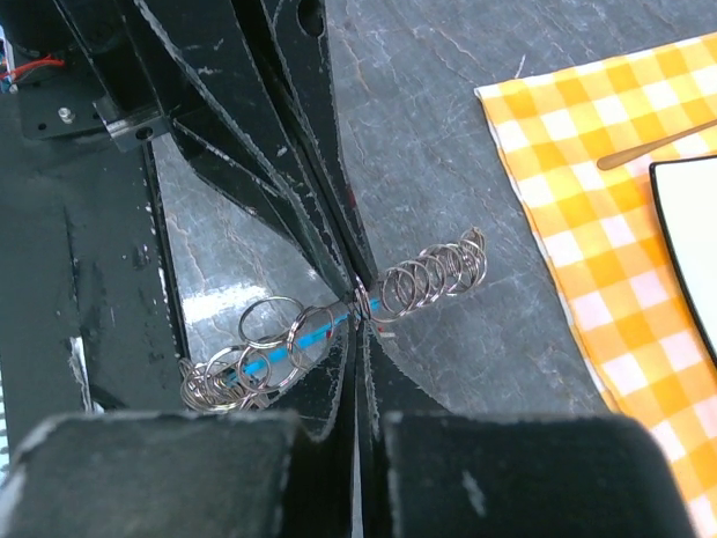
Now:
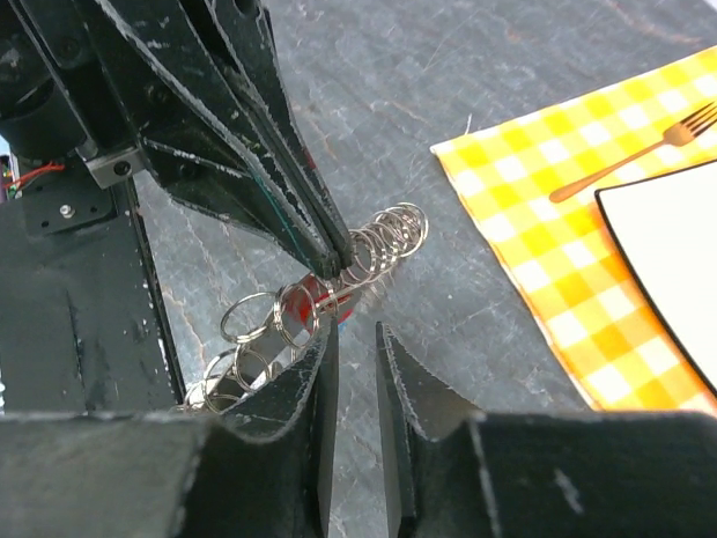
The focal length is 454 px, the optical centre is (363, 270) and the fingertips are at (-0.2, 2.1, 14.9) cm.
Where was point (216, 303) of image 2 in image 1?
[223, 237]
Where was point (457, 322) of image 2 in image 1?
[476, 288]
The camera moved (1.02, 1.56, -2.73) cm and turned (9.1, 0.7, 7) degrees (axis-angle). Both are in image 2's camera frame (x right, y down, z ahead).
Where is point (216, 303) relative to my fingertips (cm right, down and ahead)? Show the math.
Same point in image 1: (223, 237)
Lens distortion: small
With the camera's turn undone = (223, 237) rotated by (-9.1, -0.7, -7) degrees = (218, 327)
Disparity in y = 327 − 303 = 24 px
Pixels from centre = 327 − 270 = 57 px
Depth = (focal length × move down − pixels from centre × move ahead) / disparity = (454 × 1.56 − 57 × (-2.73)) / 24 = (708.24 − (-155.61)) / 24 = 863.85 / 24 = 36.0 cm
Right of the camera = (x − centre x) × depth / focal length = (216 − 363) × 36.0 / 454 = -11.7 cm
Down from the camera = (y − centre y) × depth / focal length = (303 − 270) × 36.0 / 454 = 2.6 cm
From the fingertips = (right, down, depth) − fingertips = (-11.7, 2.6, 36.0) − (-0.2, 2.1, 14.9) = (-11.5, 0.5, 21.1) cm
Would the fingertips close on that exact spot? no
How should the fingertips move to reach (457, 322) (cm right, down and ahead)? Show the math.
Same point in image 1: (476, 288)
Lens distortion: small
With the camera's turn undone = (476, 288) rotated by (-9.1, -0.7, -7) degrees = (478, 347)
Disparity in y = 347 − 322 = 25 px
Pixels from centre = 347 − 270 = 77 px
Depth = (focal length × move down − pixels from centre × move ahead) / disparity = (454 × 1.56 − 77 × (-2.73)) / 25 = (708.24 − (-210.21)) / 25 = 918.45 / 25 = 36.7 cm
Right of the camera = (x − centre x) × depth / focal length = (457 − 363) × 36.7 / 454 = 7.6 cm
Down from the camera = (y − centre y) × depth / focal length = (322 − 270) × 36.7 / 454 = 4.2 cm
From the fingertips = (right, down, depth) − fingertips = (7.6, 4.2, 36.7) − (-0.2, 2.1, 14.9) = (7.8, 2.1, 21.8) cm
Would the fingertips close on that exact spot? no
